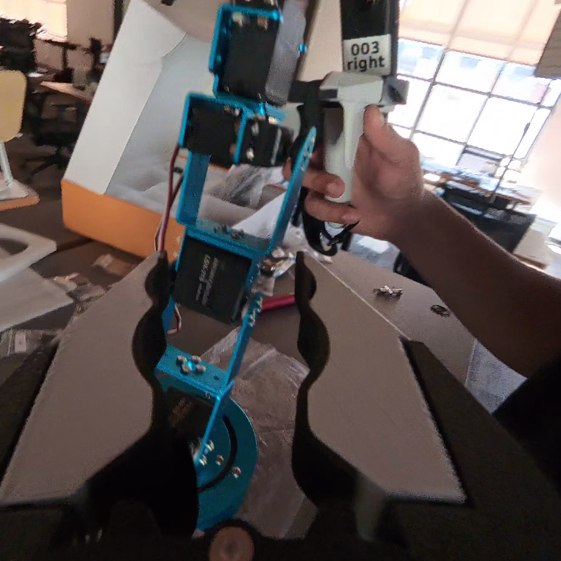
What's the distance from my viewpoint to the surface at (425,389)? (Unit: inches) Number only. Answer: 3.3
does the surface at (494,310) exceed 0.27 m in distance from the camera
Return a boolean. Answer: True
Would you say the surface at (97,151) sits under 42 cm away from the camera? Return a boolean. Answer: False
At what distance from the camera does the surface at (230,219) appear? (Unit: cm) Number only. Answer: 70.3
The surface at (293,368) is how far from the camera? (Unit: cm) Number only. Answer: 48.8
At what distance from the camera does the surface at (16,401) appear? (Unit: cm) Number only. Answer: 7.1
